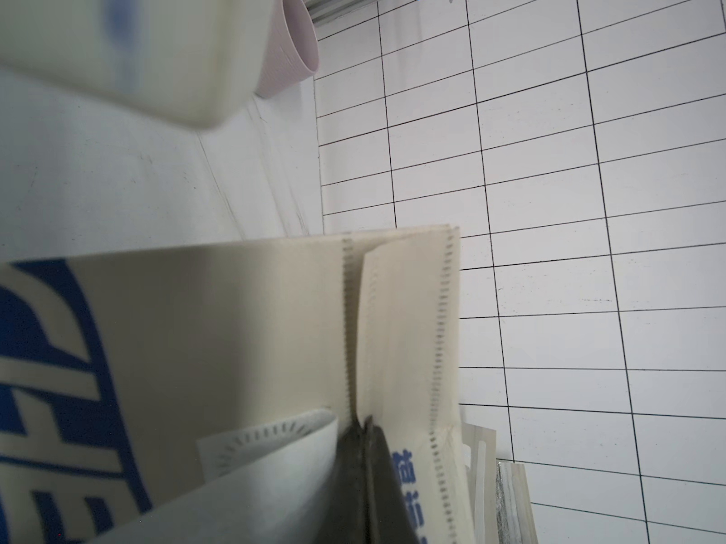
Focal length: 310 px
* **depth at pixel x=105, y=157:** 9.6 in.
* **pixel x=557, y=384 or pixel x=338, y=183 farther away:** Pixel x=338, y=183.
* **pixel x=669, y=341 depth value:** 16.5 in.
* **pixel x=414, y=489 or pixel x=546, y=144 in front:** Pixel x=414, y=489.
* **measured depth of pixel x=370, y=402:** 3.4 in.
